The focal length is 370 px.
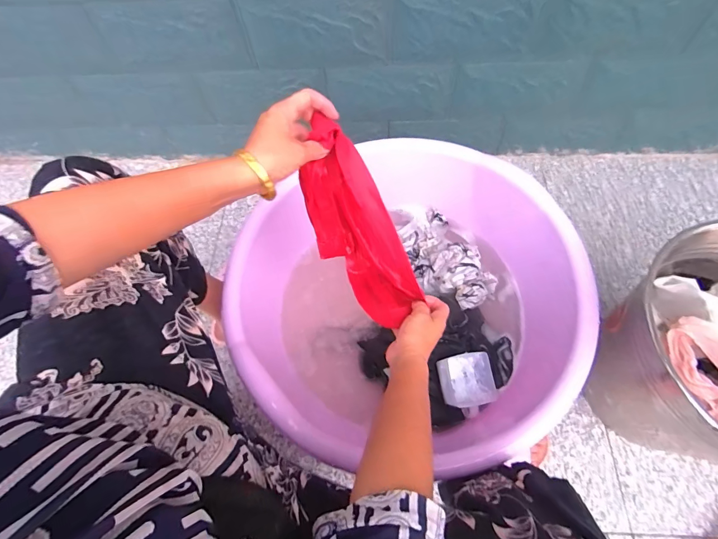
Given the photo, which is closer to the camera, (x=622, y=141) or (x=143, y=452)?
(x=143, y=452)

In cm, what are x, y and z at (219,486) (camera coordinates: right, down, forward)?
(-12.2, 19.0, 32.4)

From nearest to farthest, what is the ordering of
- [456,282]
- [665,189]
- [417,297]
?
1. [417,297]
2. [456,282]
3. [665,189]

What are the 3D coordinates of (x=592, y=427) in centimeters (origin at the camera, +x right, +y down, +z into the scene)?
(41.4, 28.1, 66.0)

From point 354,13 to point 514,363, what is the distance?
68.1 cm

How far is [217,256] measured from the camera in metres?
0.85

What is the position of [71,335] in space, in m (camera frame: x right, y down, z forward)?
(-0.311, 0.072, 0.401)

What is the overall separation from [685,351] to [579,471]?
0.28 meters

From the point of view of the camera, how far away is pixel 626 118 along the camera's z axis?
0.82 m

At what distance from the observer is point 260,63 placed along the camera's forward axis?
75.8 cm

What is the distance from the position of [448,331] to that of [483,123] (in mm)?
512

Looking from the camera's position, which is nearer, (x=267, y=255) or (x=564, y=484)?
(x=564, y=484)

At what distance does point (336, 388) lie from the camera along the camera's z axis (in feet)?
2.14

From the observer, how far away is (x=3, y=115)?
84.6 cm

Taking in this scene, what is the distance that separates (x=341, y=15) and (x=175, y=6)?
0.30m

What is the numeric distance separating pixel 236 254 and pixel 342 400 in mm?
307

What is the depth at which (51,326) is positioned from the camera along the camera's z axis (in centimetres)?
39.4

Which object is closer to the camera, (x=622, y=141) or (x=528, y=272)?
(x=528, y=272)

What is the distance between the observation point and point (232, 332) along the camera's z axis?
549 millimetres

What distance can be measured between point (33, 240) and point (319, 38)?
62.2 cm

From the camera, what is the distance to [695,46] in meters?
0.67

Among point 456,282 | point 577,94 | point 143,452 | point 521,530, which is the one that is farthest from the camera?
point 577,94

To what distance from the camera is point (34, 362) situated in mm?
392
